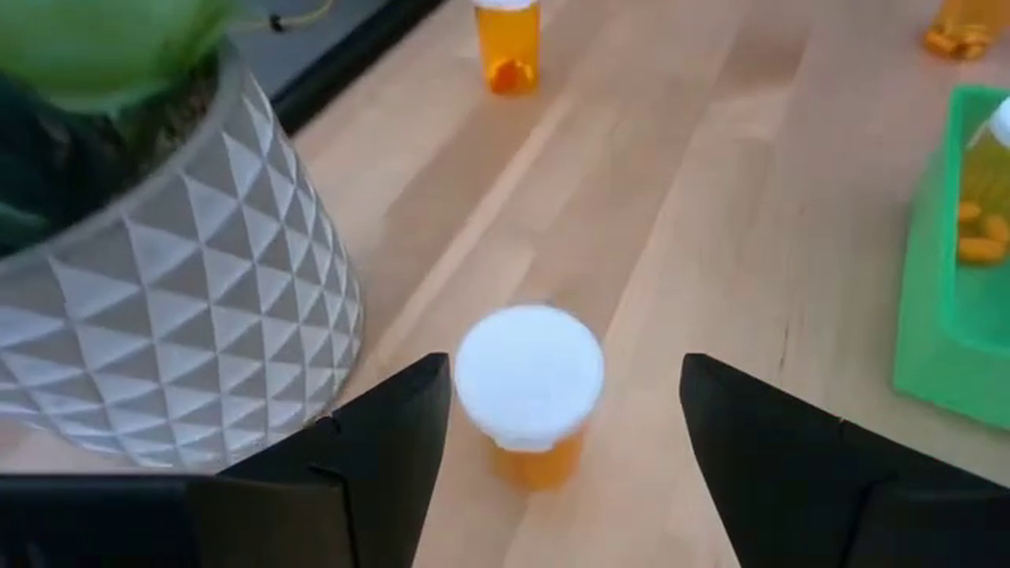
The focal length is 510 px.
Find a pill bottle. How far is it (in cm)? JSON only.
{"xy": [513, 49], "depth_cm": 32.8}
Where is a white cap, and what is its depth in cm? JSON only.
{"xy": [527, 371], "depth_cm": 15.3}
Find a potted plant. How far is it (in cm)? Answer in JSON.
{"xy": [180, 300], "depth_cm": 14.2}
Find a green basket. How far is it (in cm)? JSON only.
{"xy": [952, 360], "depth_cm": 17.1}
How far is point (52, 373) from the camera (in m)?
0.135
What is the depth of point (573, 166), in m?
0.302
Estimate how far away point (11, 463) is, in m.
0.216
